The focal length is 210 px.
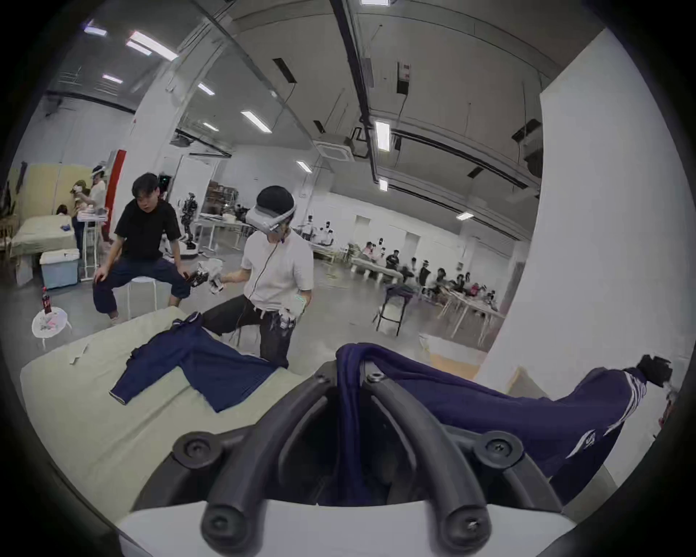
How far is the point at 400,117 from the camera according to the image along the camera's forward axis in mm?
4456

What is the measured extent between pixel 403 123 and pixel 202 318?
20.224ft

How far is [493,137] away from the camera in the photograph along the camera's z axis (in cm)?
373.6

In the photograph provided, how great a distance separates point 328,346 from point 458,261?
293.50 inches

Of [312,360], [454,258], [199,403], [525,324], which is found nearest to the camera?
[199,403]

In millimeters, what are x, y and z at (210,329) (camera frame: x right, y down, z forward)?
(-775, 284, 970)

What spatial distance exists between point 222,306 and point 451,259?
331.22 inches

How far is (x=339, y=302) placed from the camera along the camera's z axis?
3836 mm

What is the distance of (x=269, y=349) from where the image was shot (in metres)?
0.997

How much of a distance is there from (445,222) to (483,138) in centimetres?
409.2

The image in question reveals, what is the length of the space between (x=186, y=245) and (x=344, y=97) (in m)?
5.683

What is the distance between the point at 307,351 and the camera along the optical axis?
1984 mm

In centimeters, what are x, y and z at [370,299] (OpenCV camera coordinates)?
(51.5, 46.2, 470.9)

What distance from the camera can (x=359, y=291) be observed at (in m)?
5.081

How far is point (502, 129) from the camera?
3.290 meters

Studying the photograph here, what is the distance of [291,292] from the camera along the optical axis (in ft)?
3.759

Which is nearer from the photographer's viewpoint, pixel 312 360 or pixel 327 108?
pixel 312 360

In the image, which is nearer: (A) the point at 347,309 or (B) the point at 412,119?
(A) the point at 347,309

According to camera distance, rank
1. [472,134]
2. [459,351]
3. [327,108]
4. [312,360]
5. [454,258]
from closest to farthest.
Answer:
[312,360]
[459,351]
[472,134]
[327,108]
[454,258]

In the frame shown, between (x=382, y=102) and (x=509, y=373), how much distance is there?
21.187 feet

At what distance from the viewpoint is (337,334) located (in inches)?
100.89

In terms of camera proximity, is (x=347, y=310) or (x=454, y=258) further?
(x=454, y=258)

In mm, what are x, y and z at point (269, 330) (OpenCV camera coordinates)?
(-436, 285, 1074)
